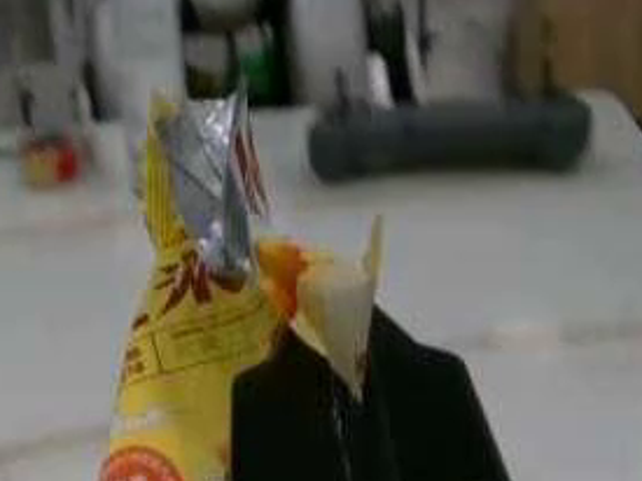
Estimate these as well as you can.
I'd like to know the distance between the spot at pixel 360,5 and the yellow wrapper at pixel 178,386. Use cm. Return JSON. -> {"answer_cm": 82.9}
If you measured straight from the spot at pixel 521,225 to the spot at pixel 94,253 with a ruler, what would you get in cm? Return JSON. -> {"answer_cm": 29.9}
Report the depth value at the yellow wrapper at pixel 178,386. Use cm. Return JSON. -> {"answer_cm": 12.8}
